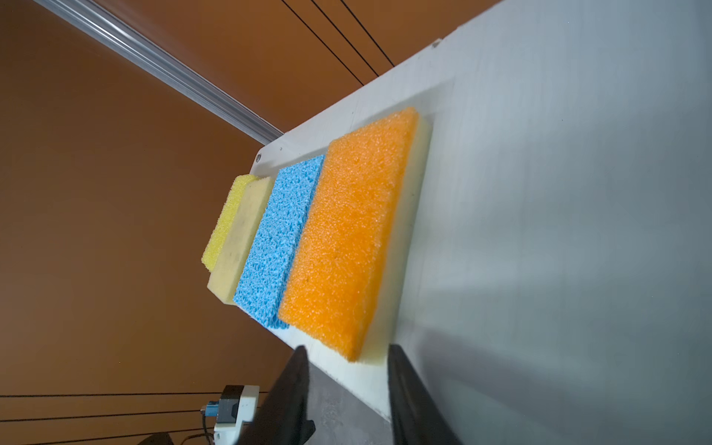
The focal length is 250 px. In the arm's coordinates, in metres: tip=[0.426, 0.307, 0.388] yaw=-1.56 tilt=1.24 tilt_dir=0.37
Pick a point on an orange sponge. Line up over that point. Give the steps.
Orange sponge: at (346, 231)
Spot straight below the gripper: (361, 360)
Error right in the picture: about -0.001 m
Error up in the picture: about 0.056 m
Picture right, in the arm's axes = (cos(yaw), sin(yaw)) = (cos(-1.56), sin(-1.56)) = (0.011, -1.000)
Picture up, in the arm's axes = (-sin(yaw), cos(yaw)) = (1.000, 0.011)
Move = error right * picture right + error up * picture up = -0.001 * (0.011, -1.000) + 0.056 * (1.000, 0.011) = (0.056, 0.002) m
Goal = tip + move = (0.426, 0.307) + (0.056, 0.002) = (0.482, 0.309) m
Length of the move = sqrt(0.056^2 + 0.002^2) = 0.056 m
Lined up already (within 0.02 m)? 0.056 >= 0.02, so no
